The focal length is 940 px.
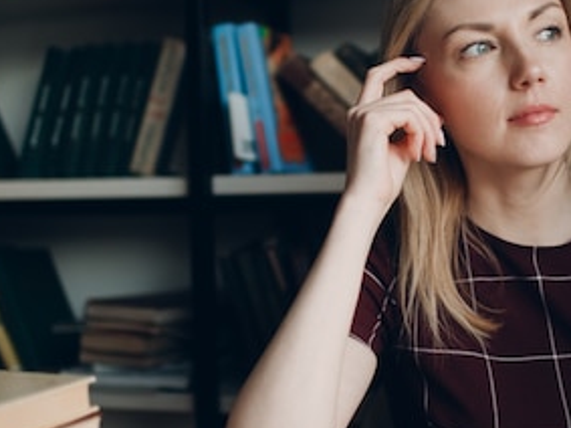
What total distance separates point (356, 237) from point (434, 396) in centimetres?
26

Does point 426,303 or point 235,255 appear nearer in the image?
point 426,303

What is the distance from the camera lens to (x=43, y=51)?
2319 mm

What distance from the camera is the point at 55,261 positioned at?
7.58 ft

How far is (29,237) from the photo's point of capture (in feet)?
7.69

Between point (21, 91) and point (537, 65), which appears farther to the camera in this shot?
point (21, 91)

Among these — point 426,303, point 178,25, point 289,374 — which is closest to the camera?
point 289,374

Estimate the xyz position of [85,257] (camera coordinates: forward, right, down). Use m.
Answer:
(2.28, -0.47, 0.10)

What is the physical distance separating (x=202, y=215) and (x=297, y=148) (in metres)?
0.22

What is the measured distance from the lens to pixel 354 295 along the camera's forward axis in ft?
3.63

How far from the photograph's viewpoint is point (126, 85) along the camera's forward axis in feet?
6.41

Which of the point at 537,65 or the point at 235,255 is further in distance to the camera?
the point at 235,255

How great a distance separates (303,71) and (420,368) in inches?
28.7

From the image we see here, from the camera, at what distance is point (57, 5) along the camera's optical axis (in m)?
2.16

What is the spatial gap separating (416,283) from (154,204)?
79cm

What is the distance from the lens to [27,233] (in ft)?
7.70

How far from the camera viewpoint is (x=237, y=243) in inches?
84.1

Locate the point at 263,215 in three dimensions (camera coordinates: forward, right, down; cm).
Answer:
(211, -5, 0)

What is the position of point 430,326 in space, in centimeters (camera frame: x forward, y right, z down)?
(124, 19, 15)

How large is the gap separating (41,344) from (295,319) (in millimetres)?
1149

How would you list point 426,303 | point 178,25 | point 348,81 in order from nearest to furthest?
1. point 426,303
2. point 348,81
3. point 178,25

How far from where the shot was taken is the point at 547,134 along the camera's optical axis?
1.21 metres

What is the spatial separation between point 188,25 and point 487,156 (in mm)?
743
